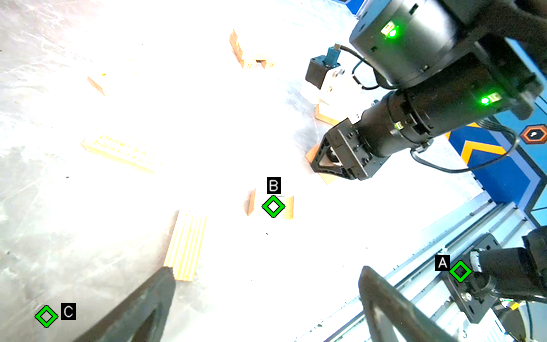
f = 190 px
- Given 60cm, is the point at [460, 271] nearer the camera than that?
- Yes.
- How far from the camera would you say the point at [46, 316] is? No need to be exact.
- Somewhere near 15cm.
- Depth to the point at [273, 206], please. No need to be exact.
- About 25cm.
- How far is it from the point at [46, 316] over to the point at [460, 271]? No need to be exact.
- 52cm
